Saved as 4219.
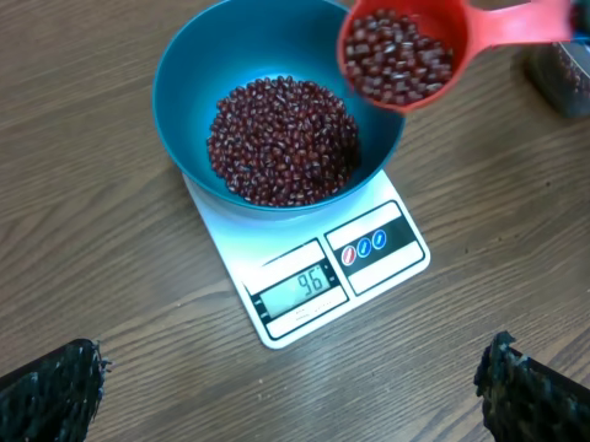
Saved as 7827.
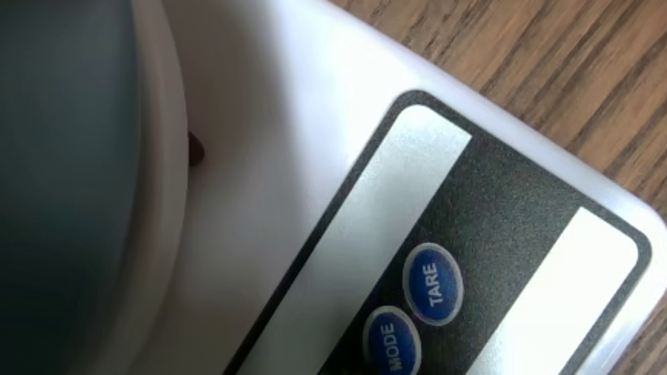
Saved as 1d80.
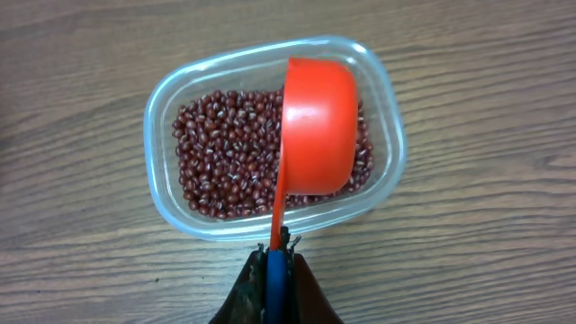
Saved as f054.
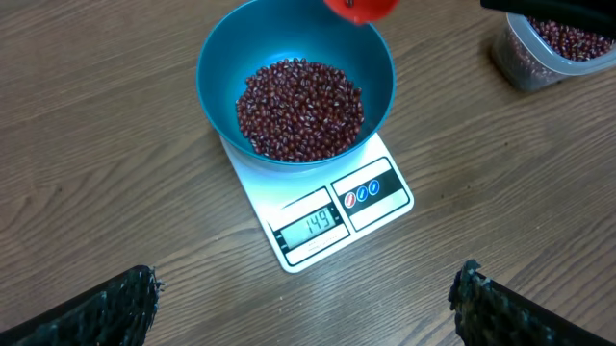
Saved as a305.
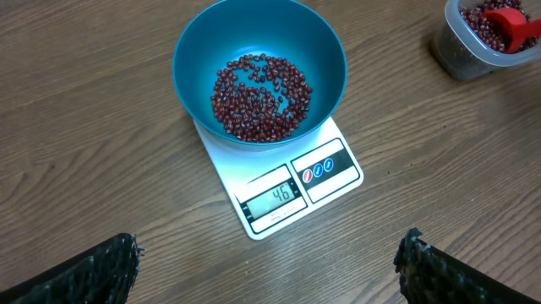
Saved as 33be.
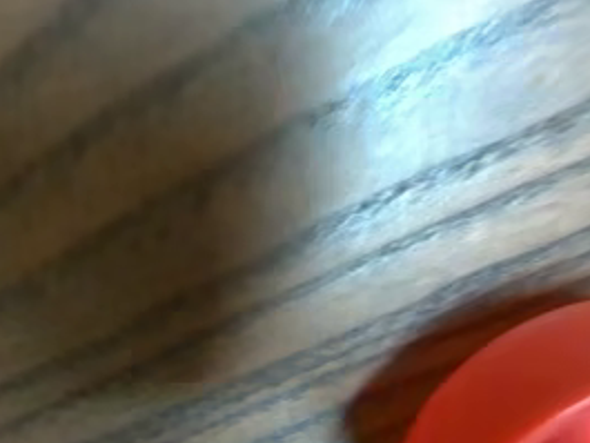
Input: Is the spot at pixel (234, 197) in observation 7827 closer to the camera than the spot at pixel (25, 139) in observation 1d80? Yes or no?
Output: yes
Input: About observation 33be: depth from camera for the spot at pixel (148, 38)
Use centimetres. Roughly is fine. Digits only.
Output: 10
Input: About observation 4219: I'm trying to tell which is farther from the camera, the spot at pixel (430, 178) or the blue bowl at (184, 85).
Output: spot at pixel (430, 178)
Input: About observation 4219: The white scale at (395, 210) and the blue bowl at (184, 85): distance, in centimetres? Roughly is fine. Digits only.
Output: 19
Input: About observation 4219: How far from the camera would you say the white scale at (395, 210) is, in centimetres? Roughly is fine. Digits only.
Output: 33
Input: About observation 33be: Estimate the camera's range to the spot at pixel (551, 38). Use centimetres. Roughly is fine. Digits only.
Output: 10
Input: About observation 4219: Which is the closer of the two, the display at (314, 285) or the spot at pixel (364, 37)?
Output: spot at pixel (364, 37)
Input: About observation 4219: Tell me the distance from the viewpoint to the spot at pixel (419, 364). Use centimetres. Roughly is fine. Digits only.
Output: 32
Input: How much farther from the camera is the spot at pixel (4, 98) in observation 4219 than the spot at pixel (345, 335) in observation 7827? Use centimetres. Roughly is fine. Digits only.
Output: 28
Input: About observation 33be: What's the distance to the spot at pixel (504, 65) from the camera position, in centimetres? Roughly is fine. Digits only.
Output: 10
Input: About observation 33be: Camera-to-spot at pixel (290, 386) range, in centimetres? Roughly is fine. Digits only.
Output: 11
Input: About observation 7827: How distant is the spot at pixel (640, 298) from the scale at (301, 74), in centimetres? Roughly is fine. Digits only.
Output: 8
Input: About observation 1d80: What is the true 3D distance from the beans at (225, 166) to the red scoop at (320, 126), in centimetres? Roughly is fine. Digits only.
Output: 11
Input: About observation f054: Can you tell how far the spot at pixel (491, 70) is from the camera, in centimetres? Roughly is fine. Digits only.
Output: 40
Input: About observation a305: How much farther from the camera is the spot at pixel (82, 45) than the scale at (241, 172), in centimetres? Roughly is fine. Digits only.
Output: 7
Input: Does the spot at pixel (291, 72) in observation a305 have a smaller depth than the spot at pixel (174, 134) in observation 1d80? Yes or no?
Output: no
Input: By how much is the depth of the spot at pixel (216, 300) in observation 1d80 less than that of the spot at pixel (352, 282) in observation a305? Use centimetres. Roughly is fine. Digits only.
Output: 8
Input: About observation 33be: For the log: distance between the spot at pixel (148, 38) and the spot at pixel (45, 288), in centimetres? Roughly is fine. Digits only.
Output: 4
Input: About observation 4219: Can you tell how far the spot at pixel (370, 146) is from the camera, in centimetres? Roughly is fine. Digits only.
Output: 31
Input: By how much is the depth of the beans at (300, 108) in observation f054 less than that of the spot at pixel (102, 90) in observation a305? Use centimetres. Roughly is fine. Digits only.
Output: 6
